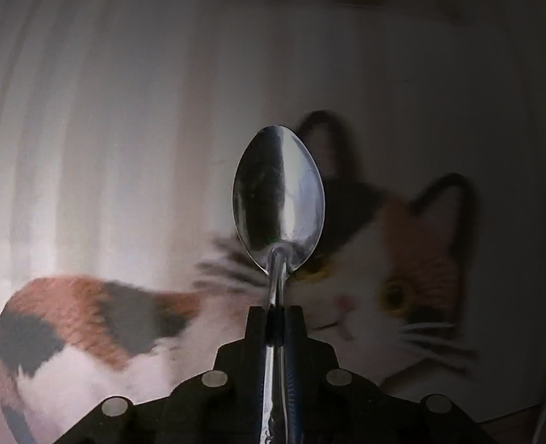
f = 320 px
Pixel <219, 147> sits 16.3 centimetres from the camera.
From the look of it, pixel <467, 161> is 16.0 centimetres from the camera.
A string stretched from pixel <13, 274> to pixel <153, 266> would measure 10.8 centimetres.
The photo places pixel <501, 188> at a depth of 15.9 centimetres.
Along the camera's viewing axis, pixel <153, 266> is 15.7 centimetres out.
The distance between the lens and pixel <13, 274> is 15.4 centimetres.
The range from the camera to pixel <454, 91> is 16.3 centimetres.
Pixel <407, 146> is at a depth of 16.2 centimetres.
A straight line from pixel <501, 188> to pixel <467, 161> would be 3.0 centimetres long.
